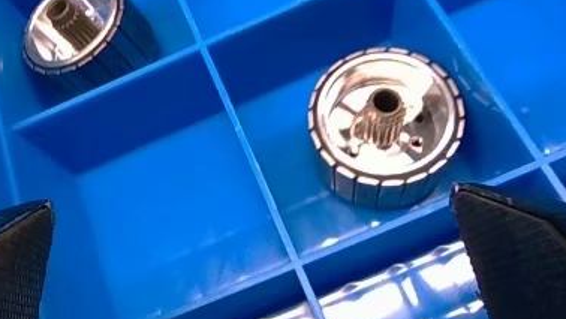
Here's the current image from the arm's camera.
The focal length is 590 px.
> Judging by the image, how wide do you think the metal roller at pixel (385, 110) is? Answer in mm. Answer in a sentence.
I'd put it at 35 millimeters.
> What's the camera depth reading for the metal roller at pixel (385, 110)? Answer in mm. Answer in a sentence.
The metal roller at pixel (385, 110) sits about 141 millimeters away.
